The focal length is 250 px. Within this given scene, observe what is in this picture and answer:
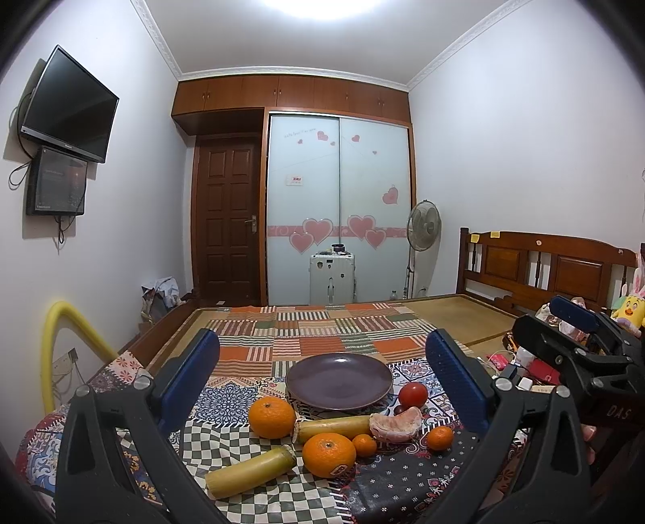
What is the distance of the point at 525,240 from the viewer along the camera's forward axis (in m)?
1.103

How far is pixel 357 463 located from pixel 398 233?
2.392 m

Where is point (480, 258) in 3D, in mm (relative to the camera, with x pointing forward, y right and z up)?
(1536, 1136, 14)

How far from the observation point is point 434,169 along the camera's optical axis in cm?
205.0

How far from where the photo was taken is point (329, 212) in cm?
232.7

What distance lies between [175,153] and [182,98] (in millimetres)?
630

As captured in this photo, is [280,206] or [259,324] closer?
[259,324]

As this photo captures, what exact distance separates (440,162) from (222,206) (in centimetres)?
237.2

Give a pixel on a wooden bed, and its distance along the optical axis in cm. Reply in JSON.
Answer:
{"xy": [536, 265], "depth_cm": 104.7}

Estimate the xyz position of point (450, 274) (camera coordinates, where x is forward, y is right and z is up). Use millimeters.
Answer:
(1909, 1081, -124)

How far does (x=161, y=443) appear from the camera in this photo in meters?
0.041

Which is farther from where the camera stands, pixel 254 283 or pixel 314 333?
pixel 254 283

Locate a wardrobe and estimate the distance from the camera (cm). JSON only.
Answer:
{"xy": [338, 210], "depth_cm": 233.9}

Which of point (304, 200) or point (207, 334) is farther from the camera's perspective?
point (304, 200)

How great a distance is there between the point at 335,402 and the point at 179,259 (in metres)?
2.763

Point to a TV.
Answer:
[68, 105]

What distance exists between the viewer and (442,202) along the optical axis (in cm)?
199.5

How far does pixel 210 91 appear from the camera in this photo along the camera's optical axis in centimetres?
191.4

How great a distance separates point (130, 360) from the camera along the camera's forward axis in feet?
1.809

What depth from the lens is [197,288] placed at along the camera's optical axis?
2.729m
